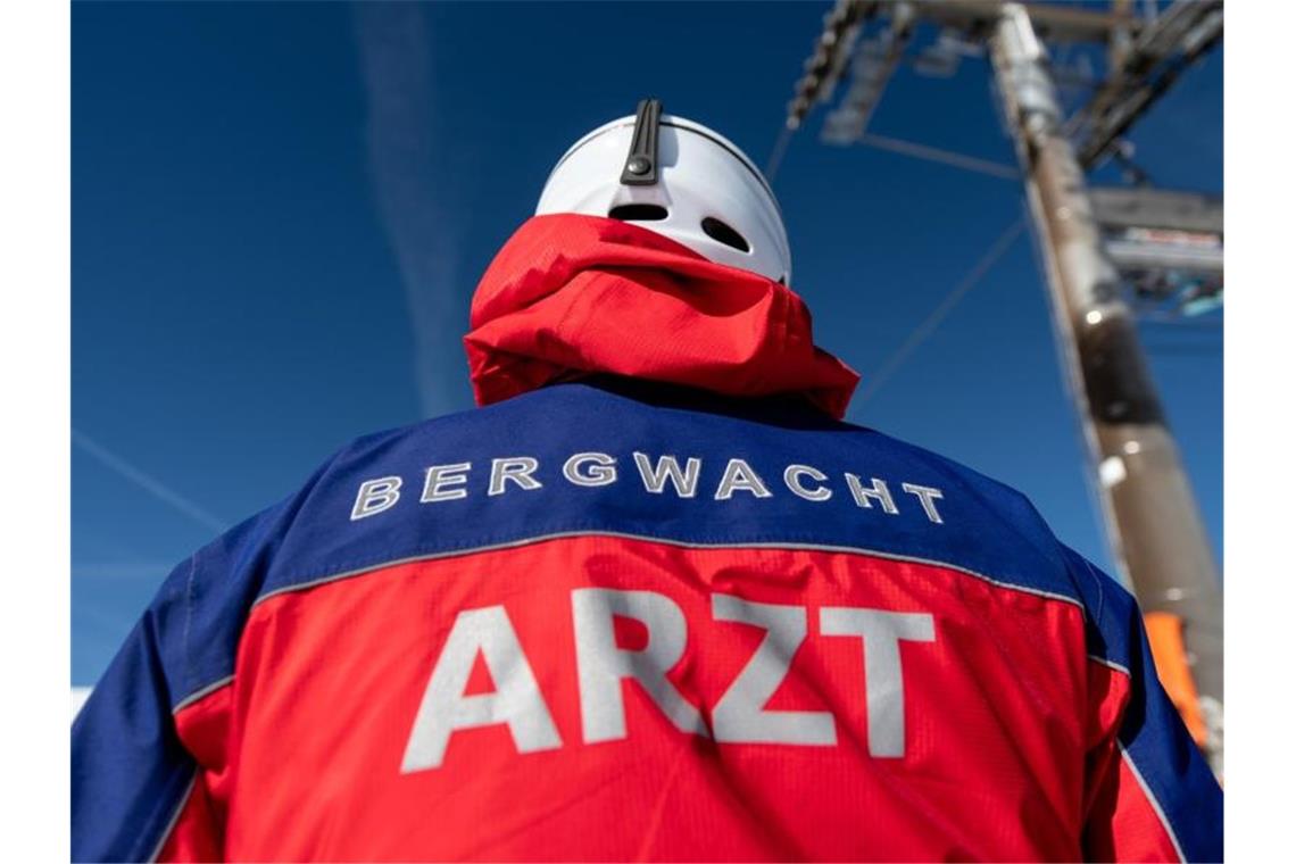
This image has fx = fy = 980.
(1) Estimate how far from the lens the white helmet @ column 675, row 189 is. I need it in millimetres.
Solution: 869
